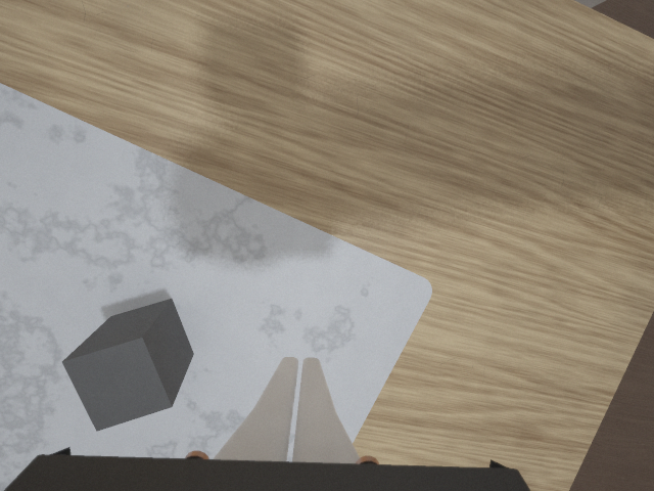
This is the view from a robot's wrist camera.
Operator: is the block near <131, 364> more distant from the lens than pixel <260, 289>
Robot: No
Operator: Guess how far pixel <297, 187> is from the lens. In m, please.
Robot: 0.268 m
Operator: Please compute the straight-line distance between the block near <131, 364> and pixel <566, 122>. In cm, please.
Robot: 36.0 cm
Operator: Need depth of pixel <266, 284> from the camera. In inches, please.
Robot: 11.0 in
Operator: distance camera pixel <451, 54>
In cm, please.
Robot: 26.5 cm
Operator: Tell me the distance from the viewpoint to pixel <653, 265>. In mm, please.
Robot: 332 mm
